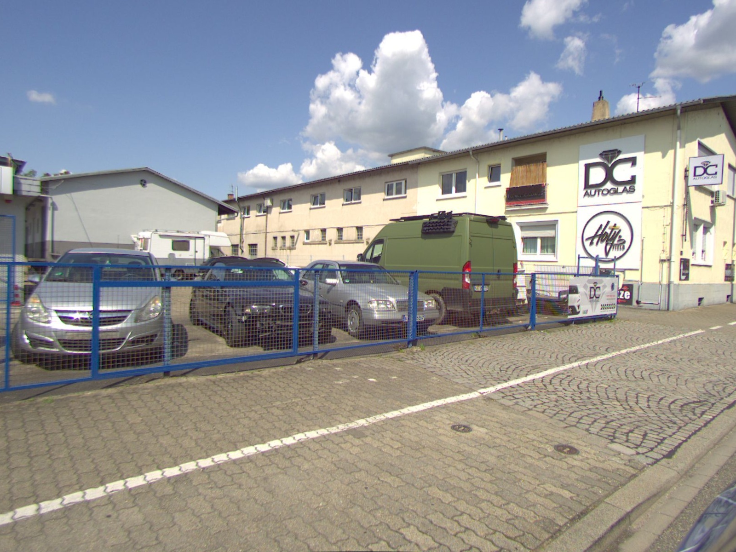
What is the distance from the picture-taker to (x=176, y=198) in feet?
108

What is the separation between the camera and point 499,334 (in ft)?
31.3

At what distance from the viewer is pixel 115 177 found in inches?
1190

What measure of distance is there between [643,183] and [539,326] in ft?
34.4

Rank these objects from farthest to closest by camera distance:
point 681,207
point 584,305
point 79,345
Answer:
point 681,207
point 584,305
point 79,345

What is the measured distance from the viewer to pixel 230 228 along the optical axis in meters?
46.1

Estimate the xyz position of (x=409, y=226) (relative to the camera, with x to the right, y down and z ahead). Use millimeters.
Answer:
(1060, -1217, 11680)

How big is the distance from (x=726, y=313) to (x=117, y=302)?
18486 mm

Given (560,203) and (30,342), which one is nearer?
(30,342)

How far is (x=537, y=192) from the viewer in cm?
2075

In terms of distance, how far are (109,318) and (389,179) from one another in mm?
24382

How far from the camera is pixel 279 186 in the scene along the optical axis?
37.4 meters

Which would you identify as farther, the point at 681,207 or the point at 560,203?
the point at 560,203

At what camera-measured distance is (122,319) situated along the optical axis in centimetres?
503

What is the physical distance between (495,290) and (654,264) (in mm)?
11590

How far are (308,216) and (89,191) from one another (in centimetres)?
1471

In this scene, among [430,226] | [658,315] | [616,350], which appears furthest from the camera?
[658,315]

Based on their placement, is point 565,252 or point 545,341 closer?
point 545,341

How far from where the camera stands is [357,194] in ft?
105

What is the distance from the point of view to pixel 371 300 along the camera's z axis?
27.5 ft

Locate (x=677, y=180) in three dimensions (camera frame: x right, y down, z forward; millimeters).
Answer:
(11377, -3382, 16823)

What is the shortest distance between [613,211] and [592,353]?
12.9m

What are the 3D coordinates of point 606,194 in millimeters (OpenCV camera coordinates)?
(9737, -3217, 18680)
